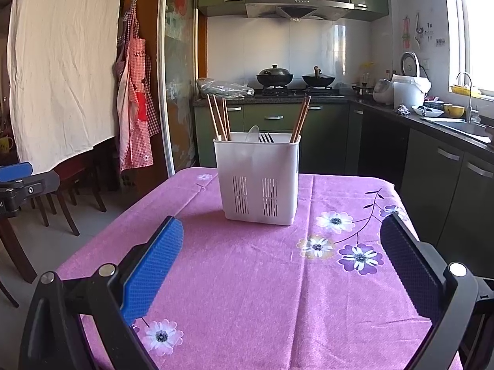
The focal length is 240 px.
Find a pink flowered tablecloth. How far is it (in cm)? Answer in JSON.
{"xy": [265, 286], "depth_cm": 29.2}
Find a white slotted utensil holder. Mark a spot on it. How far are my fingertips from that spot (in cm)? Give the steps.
Where the fingertips would meet: pixel (280, 219), depth ≈ 12.9 cm
White slotted utensil holder: pixel (259, 177), depth ≈ 40.4 cm
Forward = object depth - fingertip depth = 40.4 - 12.9 = 27.5 cm
Right of the fingertips ≈ -3.3 cm
Down from the fingertips ≈ 0.6 cm
Total distance = √(forward² + right² + down²) = √(27.5² + (-3.3)² + 0.6²) = 27.7 cm
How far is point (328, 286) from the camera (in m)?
0.29
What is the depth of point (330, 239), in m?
0.39
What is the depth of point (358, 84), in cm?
234.9
